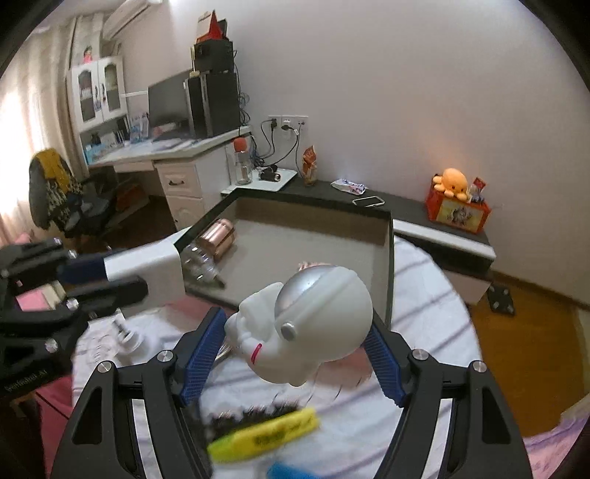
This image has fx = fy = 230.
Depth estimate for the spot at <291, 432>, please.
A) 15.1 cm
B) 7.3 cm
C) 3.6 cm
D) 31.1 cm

A

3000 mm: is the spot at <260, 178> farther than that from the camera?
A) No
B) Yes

A

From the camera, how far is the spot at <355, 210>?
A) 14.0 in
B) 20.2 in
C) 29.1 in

A

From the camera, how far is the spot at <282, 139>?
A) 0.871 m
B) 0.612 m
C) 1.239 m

C

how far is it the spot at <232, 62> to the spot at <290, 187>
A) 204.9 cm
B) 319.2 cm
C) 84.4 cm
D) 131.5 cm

C

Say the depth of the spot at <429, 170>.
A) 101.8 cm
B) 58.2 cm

A

